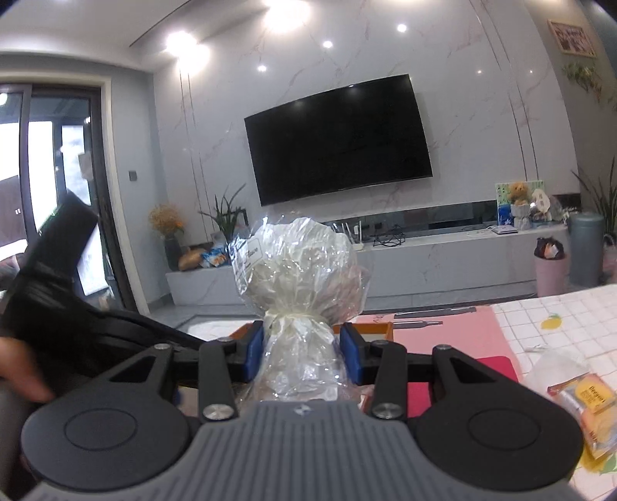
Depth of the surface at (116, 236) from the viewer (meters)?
roughly 2.23 m

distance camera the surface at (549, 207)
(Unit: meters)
roughly 1.36 m

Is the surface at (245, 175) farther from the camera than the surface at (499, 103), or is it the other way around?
the surface at (245, 175)

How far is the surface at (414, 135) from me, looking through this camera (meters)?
roughly 1.58 m

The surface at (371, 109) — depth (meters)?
roughly 1.62 m

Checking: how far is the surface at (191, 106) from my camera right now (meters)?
roughly 2.21 m

